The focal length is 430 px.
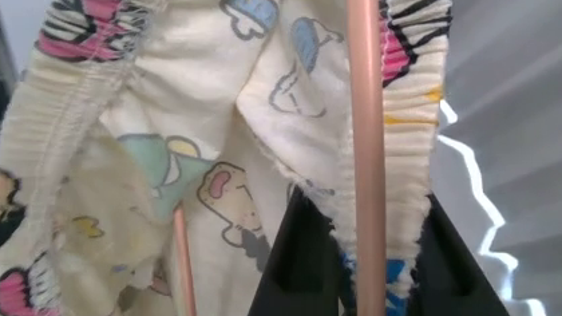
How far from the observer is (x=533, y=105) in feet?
3.98

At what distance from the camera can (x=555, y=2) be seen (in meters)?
1.10

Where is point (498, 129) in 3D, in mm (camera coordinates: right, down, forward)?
(699, -94, 1332)

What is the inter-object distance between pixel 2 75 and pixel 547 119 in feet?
4.23

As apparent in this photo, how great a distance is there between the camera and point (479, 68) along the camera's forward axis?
1351mm

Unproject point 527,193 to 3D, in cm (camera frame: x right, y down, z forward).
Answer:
(77.6, 11.0, 128.7)

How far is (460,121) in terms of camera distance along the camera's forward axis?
56.80 inches

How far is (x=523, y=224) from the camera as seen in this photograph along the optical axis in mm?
1304

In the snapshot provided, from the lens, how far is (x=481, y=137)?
1396mm

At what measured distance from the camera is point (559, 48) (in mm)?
1112

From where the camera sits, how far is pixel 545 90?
116.9cm

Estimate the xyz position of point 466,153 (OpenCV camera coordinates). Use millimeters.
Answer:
(650, -18, 1464)

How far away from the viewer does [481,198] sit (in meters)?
1.43
